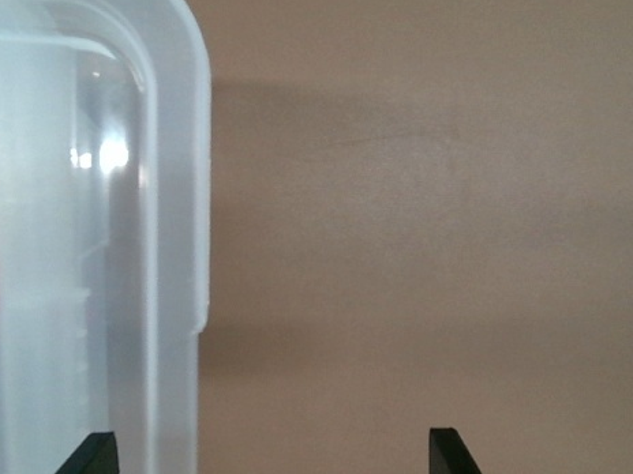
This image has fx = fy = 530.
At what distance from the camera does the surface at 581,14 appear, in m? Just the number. 0.342
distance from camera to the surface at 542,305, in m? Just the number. 0.353
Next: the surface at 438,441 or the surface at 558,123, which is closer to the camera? surface at 438,441
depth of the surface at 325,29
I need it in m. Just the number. 0.323
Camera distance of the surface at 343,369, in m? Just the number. 0.340
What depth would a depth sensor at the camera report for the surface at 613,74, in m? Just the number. 0.347
